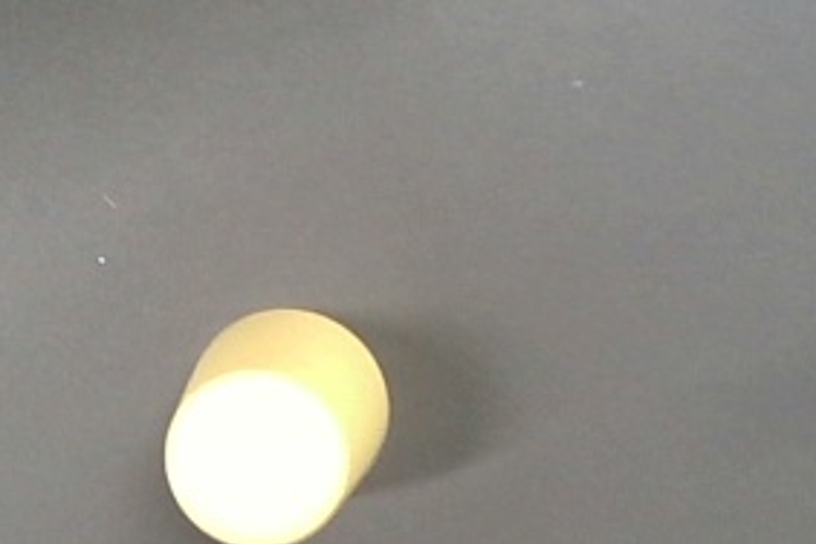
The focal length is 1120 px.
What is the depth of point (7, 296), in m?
0.42
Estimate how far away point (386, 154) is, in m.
0.41
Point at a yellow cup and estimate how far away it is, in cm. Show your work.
Pixel: (285, 409)
Edges: (186, 385), (362, 473)
Size in pixels = √((362 - 186)² + (473 - 385)²) = 197 px
Real size ≈ 6.2 cm
Depth = focal length × real size / size in pixels = 1120 × 6.2 / 197 = 35.2 cm
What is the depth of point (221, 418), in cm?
34.0
